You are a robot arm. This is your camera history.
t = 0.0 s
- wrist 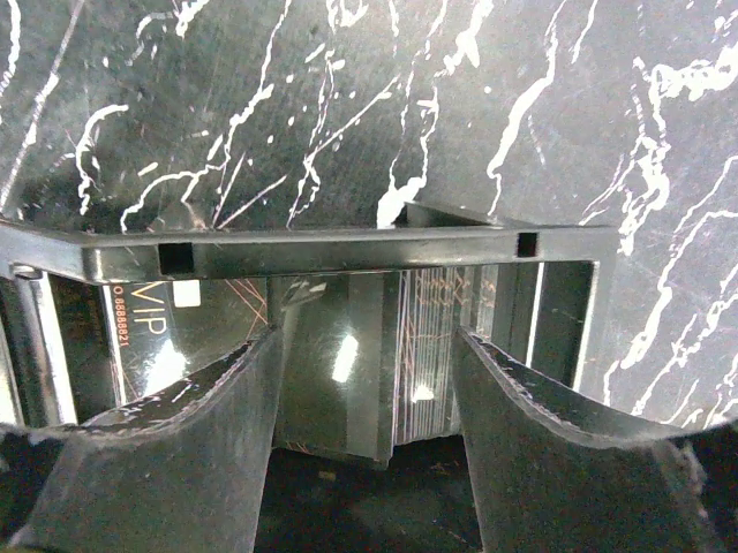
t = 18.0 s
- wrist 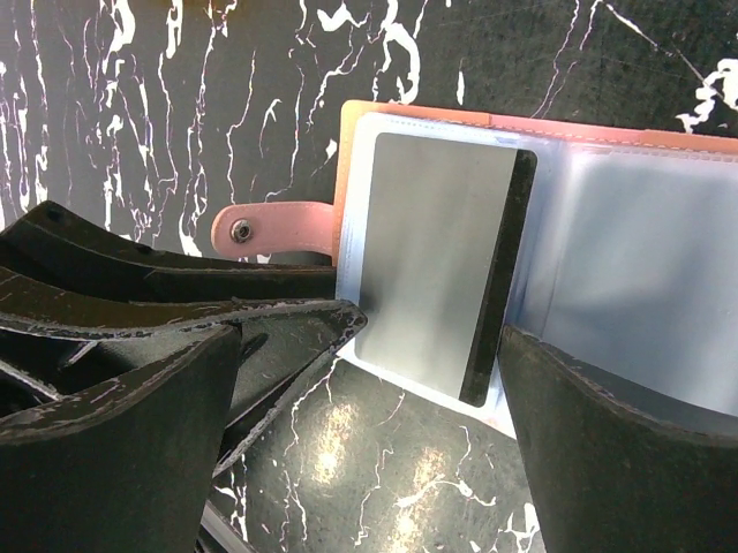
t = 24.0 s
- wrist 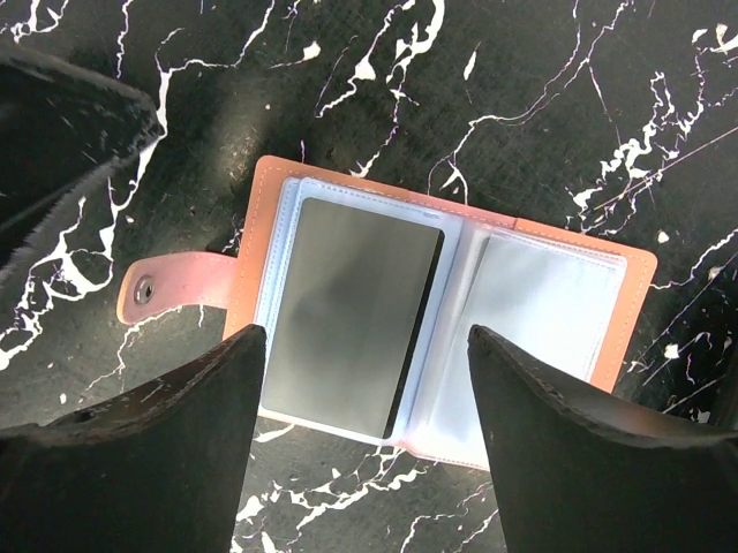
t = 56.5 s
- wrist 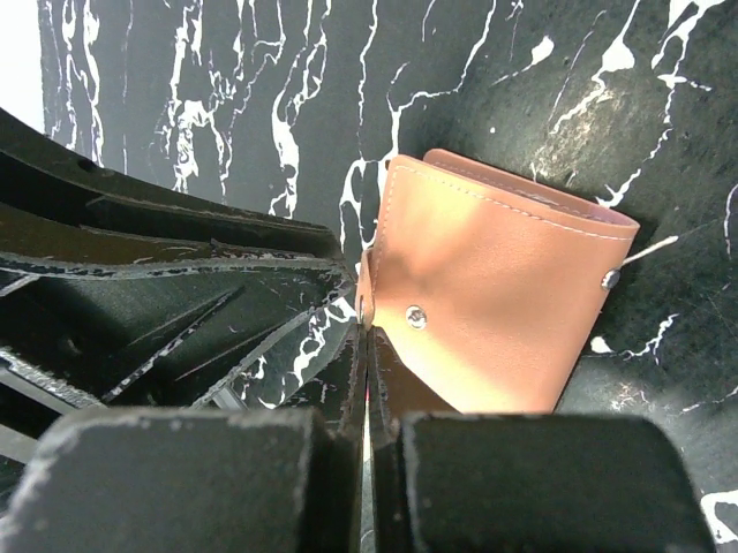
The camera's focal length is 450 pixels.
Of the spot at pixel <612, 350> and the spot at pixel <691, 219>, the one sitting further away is the spot at pixel <612, 350>.
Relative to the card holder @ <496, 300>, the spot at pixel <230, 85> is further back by 92 mm.
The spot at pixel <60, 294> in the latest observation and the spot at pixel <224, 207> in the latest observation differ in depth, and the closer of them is the spot at pixel <60, 294> in the latest observation.
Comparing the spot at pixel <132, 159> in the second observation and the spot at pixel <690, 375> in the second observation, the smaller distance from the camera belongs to the spot at pixel <690, 375> in the second observation.
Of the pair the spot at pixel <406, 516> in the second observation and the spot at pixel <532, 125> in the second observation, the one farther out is the spot at pixel <406, 516> in the second observation.
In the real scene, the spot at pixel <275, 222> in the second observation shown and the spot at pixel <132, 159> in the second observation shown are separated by 160 mm, point to point.
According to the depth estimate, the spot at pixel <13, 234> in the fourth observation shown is 101 mm from the camera.
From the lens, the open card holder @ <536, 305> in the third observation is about 174 mm away.
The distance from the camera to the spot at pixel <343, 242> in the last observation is 203 mm.
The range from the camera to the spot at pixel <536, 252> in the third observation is 170 mm.
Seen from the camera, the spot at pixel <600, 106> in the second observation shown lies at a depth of 125 mm.
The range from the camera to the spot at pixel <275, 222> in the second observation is 178 mm.
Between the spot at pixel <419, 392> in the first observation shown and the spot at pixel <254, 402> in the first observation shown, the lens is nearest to the spot at pixel <254, 402> in the first observation shown.
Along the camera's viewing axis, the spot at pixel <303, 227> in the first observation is 182 mm out.
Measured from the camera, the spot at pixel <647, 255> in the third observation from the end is 118 mm away.
